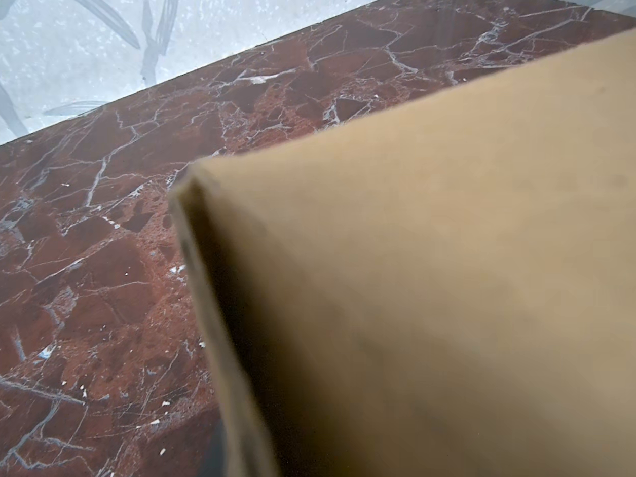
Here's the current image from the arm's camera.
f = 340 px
Question: Measured from the camera, is pixel (x=23, y=23) farther than pixel (x=153, y=255)?
Answer: Yes

Question: Depth to pixel (x=144, y=347), please.
Answer: About 23.3 cm

Question: What's the depth to pixel (x=29, y=219)?
Answer: About 32.2 cm

Question: How far away does pixel (x=124, y=30) sit from the point where this was shot?
Answer: About 45.7 cm

Question: Does pixel (x=320, y=109) sit beyond the 23 cm mark from the camera?
Answer: Yes

Question: Is pixel (x=12, y=414) more than 37 cm from where the picture was taken?
Answer: No

